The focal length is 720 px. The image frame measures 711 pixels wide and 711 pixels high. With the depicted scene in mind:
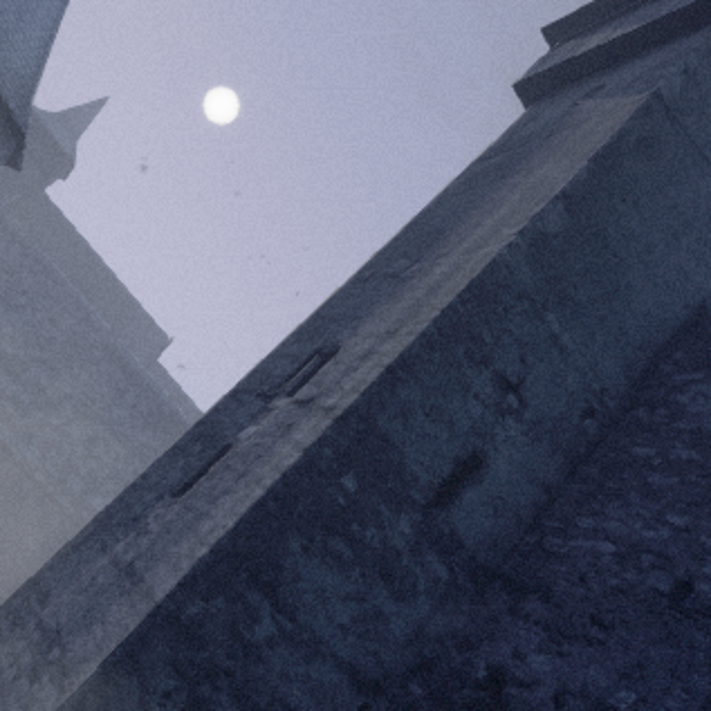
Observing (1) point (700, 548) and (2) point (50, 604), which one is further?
(2) point (50, 604)

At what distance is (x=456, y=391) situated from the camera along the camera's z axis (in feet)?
24.5

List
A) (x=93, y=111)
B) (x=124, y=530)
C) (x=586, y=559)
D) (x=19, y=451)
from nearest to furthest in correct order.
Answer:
(x=586, y=559), (x=124, y=530), (x=19, y=451), (x=93, y=111)

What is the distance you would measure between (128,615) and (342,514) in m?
2.11

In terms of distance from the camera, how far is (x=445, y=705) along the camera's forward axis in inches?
264

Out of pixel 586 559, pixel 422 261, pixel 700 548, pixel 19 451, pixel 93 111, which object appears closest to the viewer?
pixel 700 548

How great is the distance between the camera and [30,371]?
2570cm

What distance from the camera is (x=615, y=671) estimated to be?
19.8 feet

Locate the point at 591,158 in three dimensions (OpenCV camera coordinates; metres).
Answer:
(2.55, -2.21, 8.39)

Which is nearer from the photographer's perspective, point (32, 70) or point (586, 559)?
point (586, 559)

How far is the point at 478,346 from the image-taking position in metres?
7.60

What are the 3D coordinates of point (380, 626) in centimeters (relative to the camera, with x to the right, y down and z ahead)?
(18, 258, 700)

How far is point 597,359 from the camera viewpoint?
27.6 ft

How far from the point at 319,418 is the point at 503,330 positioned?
2.18 meters

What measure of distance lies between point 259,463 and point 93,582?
216 cm

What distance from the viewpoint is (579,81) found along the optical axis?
11.6m

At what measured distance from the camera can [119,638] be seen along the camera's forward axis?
230 inches

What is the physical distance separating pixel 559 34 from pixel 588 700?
1108cm

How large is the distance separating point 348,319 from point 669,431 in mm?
3677

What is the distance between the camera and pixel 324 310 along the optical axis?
32.9 ft

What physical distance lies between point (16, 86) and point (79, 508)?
16.8 m

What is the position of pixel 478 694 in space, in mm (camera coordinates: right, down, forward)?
(1027, 2971, 6602)

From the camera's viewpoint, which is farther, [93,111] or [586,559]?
[93,111]
